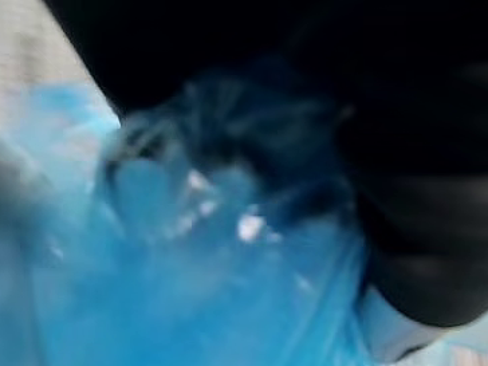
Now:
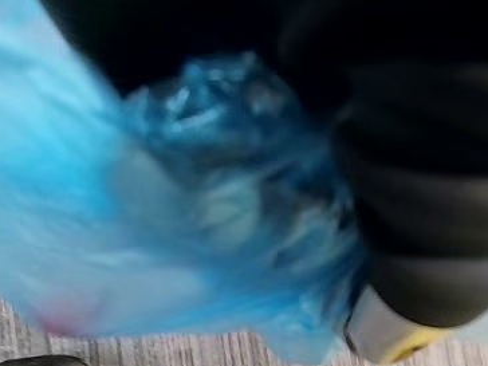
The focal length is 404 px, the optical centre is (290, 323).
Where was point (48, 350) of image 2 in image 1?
hidden
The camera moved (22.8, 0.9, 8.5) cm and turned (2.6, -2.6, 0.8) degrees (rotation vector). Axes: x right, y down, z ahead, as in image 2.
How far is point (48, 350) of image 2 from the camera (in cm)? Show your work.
Match in image 1: hidden, so can't triangulate
Depth by eye ≈ 53.5 cm
